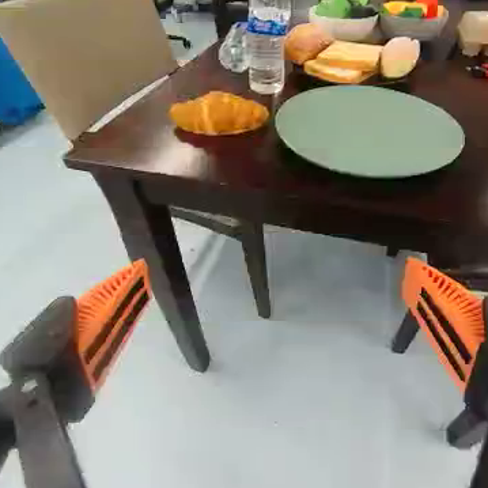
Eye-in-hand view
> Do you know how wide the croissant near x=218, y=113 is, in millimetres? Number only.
61
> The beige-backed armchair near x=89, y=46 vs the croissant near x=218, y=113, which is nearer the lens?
croissant
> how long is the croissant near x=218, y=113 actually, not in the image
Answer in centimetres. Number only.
14.5
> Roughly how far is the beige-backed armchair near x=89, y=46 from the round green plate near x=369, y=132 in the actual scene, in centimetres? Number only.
67.2
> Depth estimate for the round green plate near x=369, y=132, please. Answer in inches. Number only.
18.1
